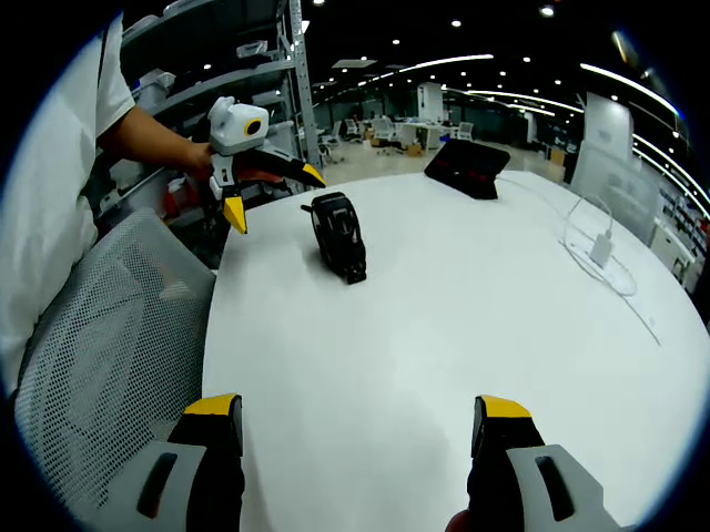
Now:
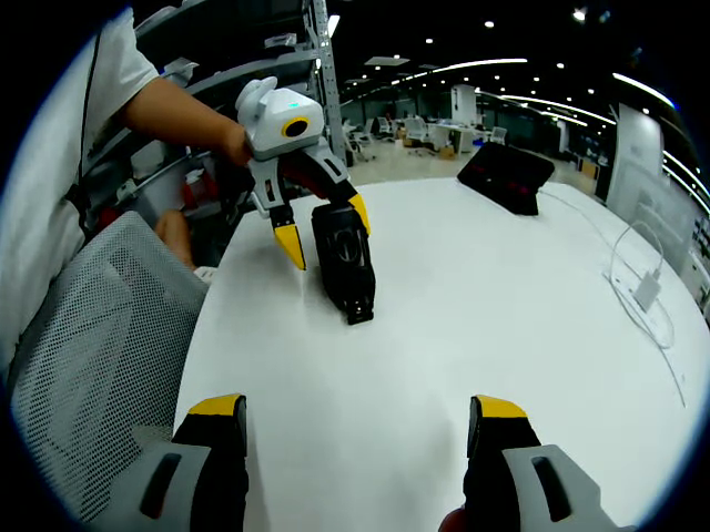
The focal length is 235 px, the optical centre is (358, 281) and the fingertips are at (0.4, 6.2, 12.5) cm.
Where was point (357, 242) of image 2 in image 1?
[351, 219]
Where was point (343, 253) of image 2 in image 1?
[342, 228]
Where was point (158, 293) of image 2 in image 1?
[171, 282]
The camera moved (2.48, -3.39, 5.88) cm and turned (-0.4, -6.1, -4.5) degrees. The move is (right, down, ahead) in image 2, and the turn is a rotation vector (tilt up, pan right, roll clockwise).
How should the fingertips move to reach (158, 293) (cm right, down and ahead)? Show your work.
In image 1: (171, 282)
Lens distortion: too large to triangulate
Estimated depth ~ 21.2 cm
Right of the camera ~ -24.7 cm
Down from the camera ~ 1.4 cm
Offset = (right, down, depth) - fingertips = (-24.7, 1.4, 21.2) - (0.4, 6.2, 12.5) = (-25.1, -4.8, 8.7) cm
Would closing now pinch that exact spot? no
